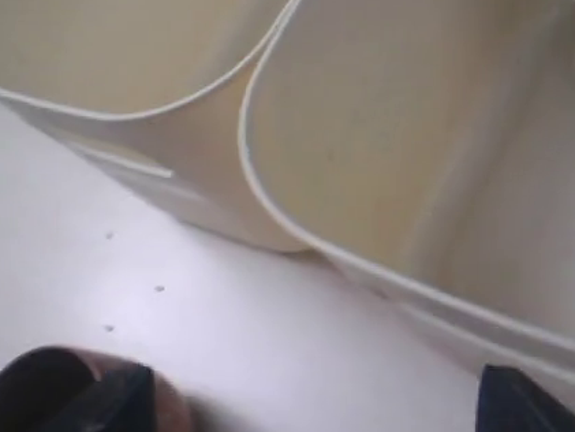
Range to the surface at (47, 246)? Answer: approx. 43.4 cm
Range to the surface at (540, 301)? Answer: approx. 28.7 cm
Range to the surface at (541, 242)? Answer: approx. 29.9 cm
